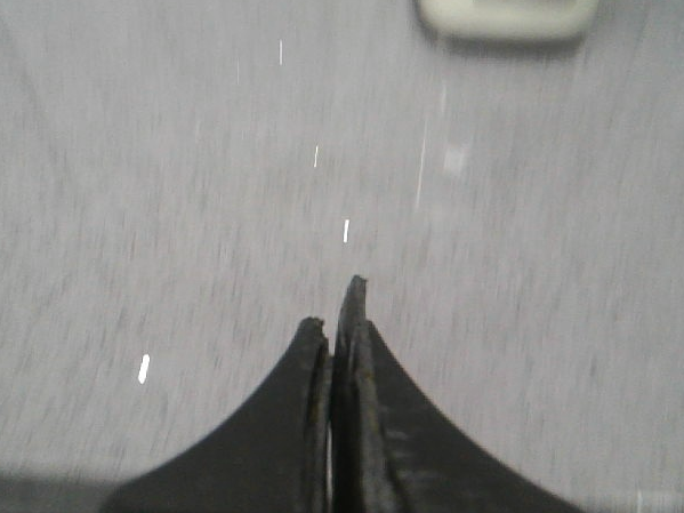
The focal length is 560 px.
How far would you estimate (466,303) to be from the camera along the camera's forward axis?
0.999ft

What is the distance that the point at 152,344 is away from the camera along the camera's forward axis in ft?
0.920

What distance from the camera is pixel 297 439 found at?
7.4 centimetres

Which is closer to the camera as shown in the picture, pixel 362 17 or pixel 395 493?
pixel 395 493

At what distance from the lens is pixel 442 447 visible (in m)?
0.074

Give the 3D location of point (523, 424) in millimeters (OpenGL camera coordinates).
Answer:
(81, -75, -255)

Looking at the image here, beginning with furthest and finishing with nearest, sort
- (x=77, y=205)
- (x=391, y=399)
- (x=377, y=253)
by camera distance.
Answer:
1. (x=77, y=205)
2. (x=377, y=253)
3. (x=391, y=399)

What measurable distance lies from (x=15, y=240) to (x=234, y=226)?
4.99 inches

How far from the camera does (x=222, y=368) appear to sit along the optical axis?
0.271 meters

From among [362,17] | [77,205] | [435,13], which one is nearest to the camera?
[77,205]

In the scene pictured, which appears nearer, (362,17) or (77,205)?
(77,205)

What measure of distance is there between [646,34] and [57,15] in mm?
604

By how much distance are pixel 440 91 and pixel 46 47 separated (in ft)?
1.204

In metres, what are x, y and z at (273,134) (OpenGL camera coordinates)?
(-0.052, 0.093, -0.422)

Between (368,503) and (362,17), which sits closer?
(368,503)

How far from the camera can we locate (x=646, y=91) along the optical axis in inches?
18.91

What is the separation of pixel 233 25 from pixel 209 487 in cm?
57.5

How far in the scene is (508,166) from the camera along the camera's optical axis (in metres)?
0.399

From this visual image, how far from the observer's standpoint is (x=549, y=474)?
0.238 metres

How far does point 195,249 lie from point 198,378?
0.089m

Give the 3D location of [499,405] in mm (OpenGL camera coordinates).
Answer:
(72, -68, -261)

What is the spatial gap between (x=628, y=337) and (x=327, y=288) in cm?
15.8

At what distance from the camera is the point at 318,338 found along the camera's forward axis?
114 mm
